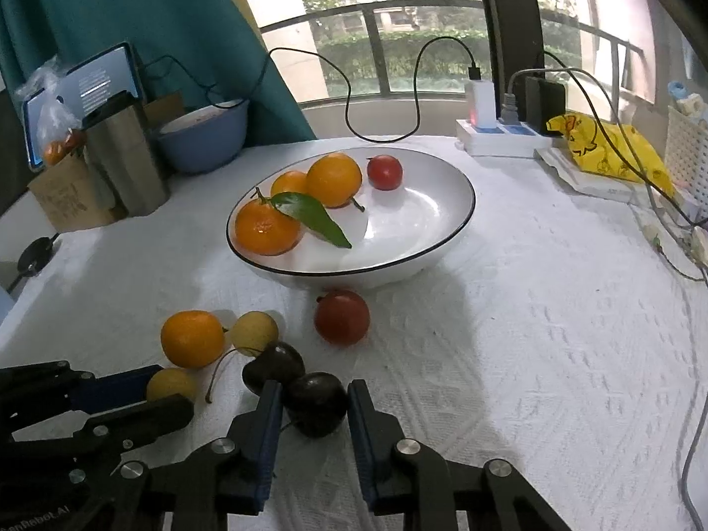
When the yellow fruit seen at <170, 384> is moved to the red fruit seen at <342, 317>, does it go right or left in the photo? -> right
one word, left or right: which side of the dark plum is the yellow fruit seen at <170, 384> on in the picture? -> left
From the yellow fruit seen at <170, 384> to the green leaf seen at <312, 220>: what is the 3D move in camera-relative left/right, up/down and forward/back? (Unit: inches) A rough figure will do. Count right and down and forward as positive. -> 3, -4, 2
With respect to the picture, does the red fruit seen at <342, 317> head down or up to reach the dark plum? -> down
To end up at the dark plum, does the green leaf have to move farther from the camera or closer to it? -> closer
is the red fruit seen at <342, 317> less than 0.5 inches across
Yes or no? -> No.
